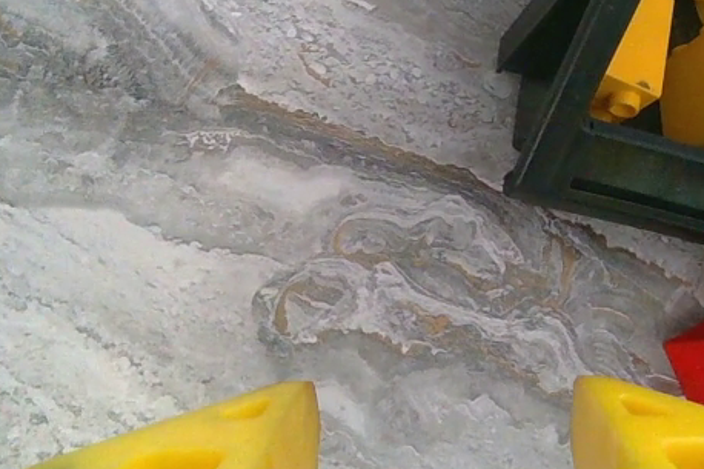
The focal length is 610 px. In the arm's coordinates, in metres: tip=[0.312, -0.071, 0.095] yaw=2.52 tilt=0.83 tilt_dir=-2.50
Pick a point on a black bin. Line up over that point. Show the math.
Black bin: pixel (672, 192)
Where the gripper would land: (348, 405)
Gap right in the image: about 0.085 m
Gap up in the image: about 0.058 m
Image right, in the arm's axes = (cos(yaw), sin(yaw)) = (cos(2.52), sin(2.52)) = (-0.813, 0.582)
Image up, in the arm's axes = (-sin(yaw), cos(yaw)) = (-0.582, -0.813)
Move = gap right * image right + gap up * image up = 0.085 * (-0.813, 0.582) + 0.058 * (-0.582, -0.813) = (-0.103, 0.002) m
Goal = tip + move = (0.312, -0.071) + (-0.103, 0.002) = (0.209, -0.069) m
Length of the move = sqrt((-0.103)^2 + 0.002^2) = 0.103 m
Lined up already (within 0.02 m)? 0.103 >= 0.02, so no
